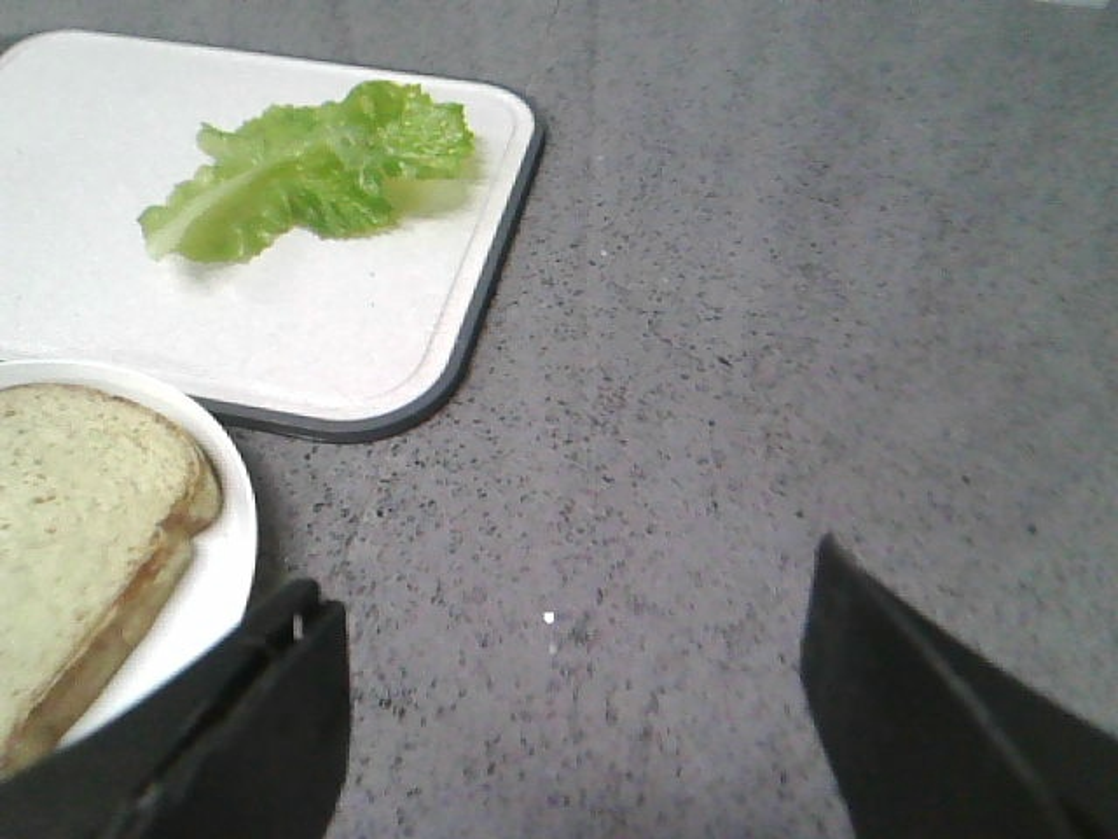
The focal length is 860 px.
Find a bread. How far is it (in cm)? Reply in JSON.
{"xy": [110, 490], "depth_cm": 27.7}
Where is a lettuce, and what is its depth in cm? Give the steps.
Position in the image: (311, 166)
Edges: (138, 219), (469, 131)
Size in the image = √((469 - 138)² + (219 - 131)²) = 342 px
Physical size ≈ 15.1 cm
Distance from the camera = focal length × physical size / size in the image = 860 × 15.1 / 342 = 38.0 cm
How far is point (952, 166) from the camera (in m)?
0.45
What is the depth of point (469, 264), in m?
0.38
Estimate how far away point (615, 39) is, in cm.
52.4
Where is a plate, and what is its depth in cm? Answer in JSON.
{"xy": [207, 602], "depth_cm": 27.6}
